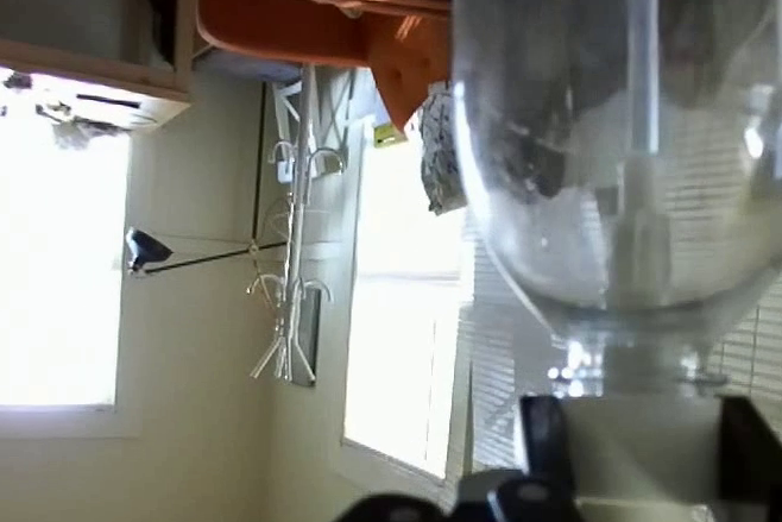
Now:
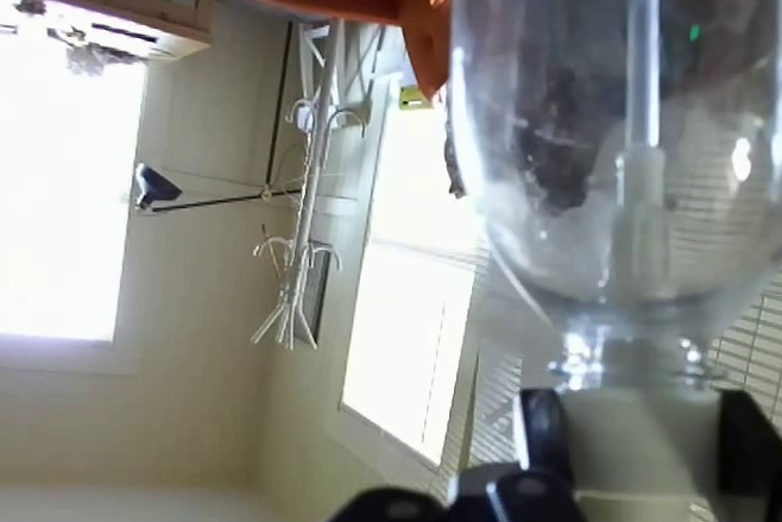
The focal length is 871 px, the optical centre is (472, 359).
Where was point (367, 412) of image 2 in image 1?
[369, 441]
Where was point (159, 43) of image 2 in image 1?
[142, 108]
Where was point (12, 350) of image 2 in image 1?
[16, 420]
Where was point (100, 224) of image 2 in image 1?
[95, 290]
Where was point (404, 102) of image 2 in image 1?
[379, 141]
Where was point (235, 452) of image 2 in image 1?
[243, 505]
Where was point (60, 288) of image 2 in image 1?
[59, 355]
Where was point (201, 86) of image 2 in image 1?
[183, 155]
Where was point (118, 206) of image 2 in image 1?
[111, 272]
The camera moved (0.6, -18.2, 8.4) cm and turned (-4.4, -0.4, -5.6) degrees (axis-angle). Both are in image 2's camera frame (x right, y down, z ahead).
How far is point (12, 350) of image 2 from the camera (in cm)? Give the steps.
In image 1: (16, 420)
Lens distortion: small
Corrected for the turn = (16, 420) rotated by (4.4, 0.4, 5.6) degrees = (23, 309)
Parallax in y = 309 − 350 = -41 px
Pixels from centre = 309 − 359 = -50 px
Depth = (focal length × move down − pixels from centre × move ahead) / parallax = (871 × (-18.2) − (-50) × 8.4) / (-41) = (-15852.2 − (-420)) / (-41) = -15432.2 / (-41) = 376.4 cm
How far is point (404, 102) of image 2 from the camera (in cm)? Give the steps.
In image 1: (379, 141)
Lens distortion: small
Corrected for the turn = (379, 141) rotated by (4.4, 0.4, 5.6) degrees = (409, 61)
Parallax in y = 61 − 102 = -41 px
Pixels from centre = 61 − 359 = -298 px
Depth = (focal length × move down − pixels from centre × move ahead) / parallax = (871 × (-18.2) − (-298) × 8.4) / (-41) = (-15852.2 − (-2503.2)) / (-41) = -13349 / (-41) = 325.6 cm
